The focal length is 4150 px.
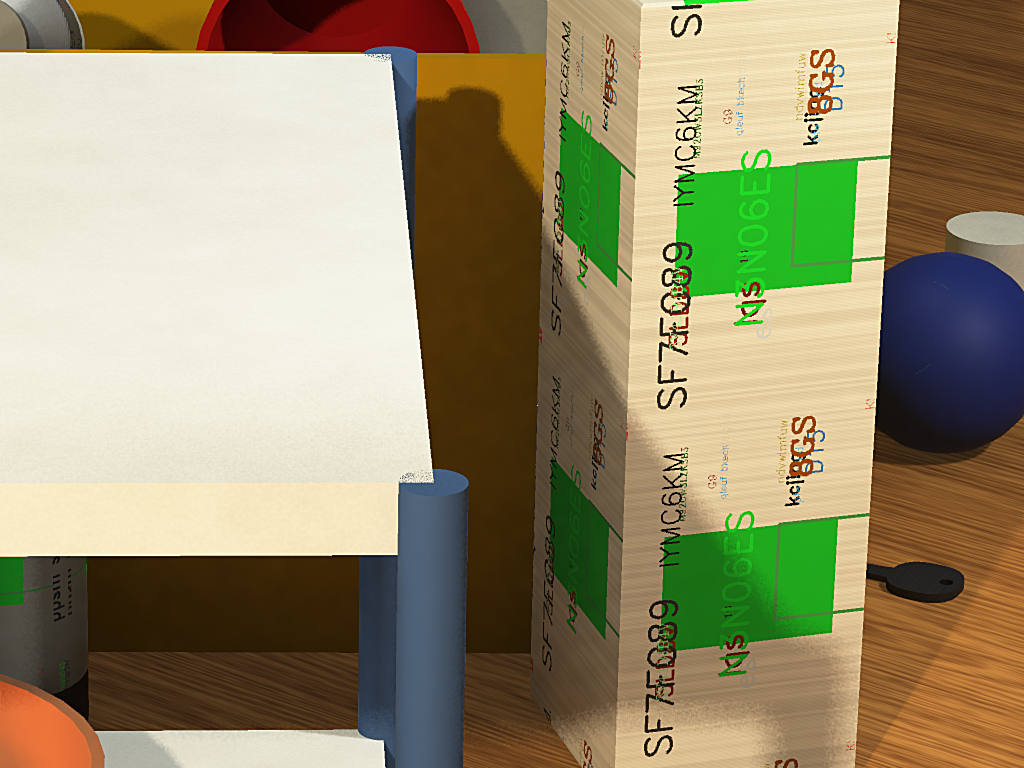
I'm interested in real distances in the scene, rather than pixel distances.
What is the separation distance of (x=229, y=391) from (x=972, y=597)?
17.09 inches

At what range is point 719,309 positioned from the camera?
1.008 meters

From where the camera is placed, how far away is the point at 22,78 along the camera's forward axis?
97.0cm

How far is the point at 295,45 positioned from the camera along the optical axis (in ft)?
4.035

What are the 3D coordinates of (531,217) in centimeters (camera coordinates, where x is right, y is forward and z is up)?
(0.5, 109.1, 4.4)

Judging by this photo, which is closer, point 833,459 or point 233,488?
point 233,488

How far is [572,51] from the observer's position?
1025mm

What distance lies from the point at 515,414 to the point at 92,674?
0.134 meters

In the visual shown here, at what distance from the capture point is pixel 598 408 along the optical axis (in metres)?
1.032

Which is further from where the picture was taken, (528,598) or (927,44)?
(927,44)

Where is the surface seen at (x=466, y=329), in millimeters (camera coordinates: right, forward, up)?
(-12, 1102, 14)

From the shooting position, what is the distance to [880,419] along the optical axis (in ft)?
4.136

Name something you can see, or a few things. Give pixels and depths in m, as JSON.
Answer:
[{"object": "ball", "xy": [949, 353], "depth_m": 1.241}]

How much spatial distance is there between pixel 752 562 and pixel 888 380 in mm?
224

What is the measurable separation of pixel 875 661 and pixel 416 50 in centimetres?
22.8

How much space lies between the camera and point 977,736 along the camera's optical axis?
109.6cm

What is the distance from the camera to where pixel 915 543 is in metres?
1.213

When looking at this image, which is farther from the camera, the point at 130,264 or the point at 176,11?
the point at 176,11
